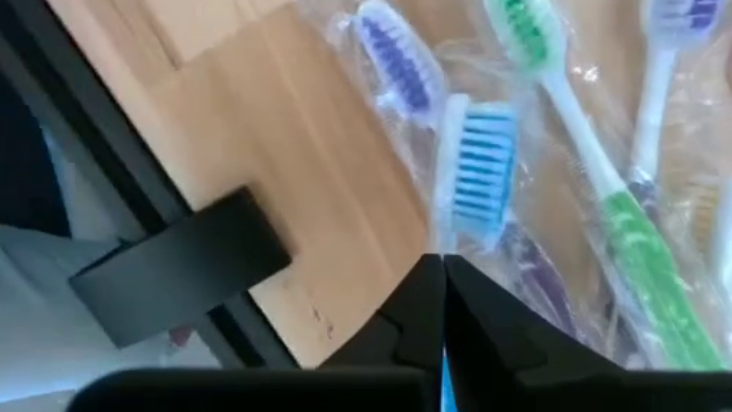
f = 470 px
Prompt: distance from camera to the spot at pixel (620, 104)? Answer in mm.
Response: 116 mm.

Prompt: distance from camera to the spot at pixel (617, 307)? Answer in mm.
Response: 127 mm.

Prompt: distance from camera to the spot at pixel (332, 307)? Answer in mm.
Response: 138 mm.

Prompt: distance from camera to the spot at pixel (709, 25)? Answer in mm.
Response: 108 mm.

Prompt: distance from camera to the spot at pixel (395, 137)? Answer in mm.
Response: 121 mm.

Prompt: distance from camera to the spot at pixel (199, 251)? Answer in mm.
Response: 129 mm.

